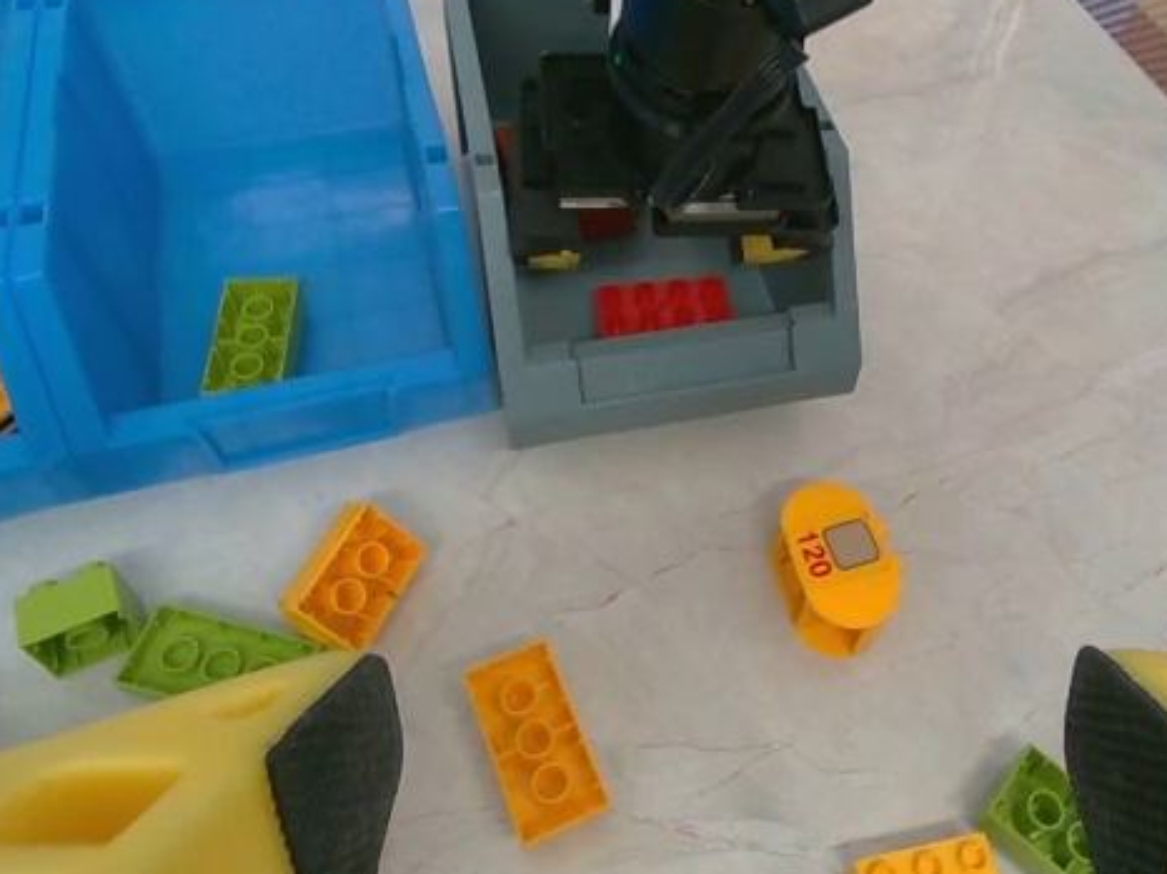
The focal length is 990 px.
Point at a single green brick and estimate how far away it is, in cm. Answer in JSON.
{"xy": [251, 334], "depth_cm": 43.0}
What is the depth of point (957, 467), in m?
0.453
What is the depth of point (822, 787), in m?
0.359
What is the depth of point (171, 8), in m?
0.464
